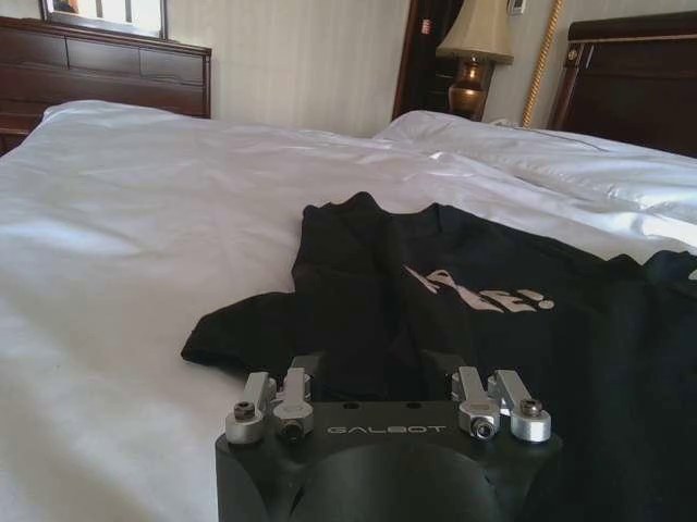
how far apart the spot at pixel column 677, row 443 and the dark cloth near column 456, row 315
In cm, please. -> Approx. 14.5 cm
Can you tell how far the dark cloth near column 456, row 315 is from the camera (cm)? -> Approx. 30.3 cm
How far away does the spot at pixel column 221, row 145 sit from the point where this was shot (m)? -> Approx. 0.905 m
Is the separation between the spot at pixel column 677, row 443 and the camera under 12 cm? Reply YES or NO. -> NO
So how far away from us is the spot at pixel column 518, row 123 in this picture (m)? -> Approx. 2.424 m
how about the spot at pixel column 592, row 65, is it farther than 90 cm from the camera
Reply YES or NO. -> YES
